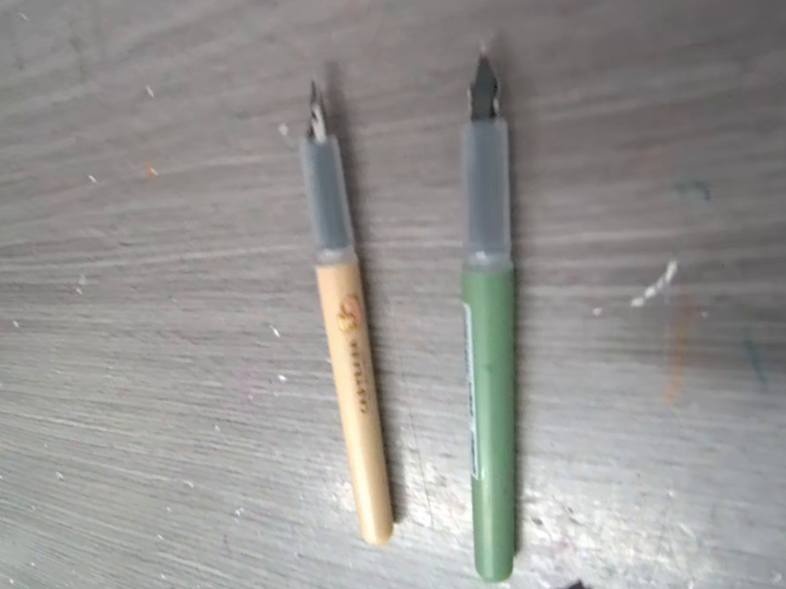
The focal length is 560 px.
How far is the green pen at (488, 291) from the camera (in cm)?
13.3
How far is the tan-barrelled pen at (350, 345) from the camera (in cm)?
15.0
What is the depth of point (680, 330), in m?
0.118
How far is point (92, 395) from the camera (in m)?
0.236
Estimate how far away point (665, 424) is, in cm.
12.4
